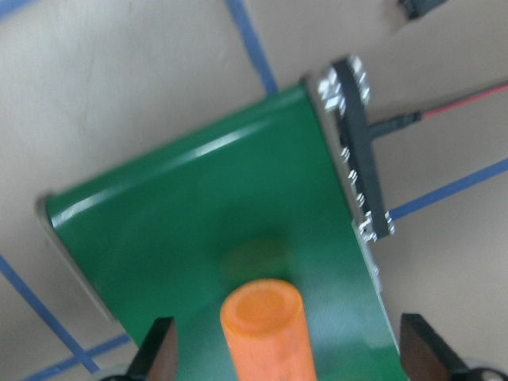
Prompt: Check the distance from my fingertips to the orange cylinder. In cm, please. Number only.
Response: 3

